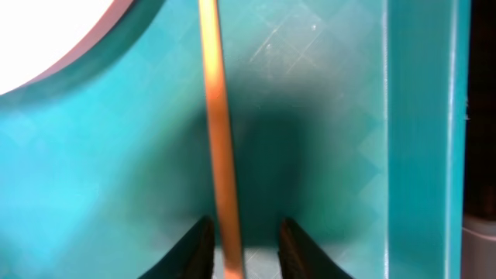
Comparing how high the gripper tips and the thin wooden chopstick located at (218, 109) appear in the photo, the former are lower.
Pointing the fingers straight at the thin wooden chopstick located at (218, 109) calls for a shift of 10 millimeters left and 42 millimeters up.
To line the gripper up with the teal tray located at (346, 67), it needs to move 36 millimeters right.
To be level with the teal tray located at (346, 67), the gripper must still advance 19 millimeters.
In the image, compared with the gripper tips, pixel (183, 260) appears lower.
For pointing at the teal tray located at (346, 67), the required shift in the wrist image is up.
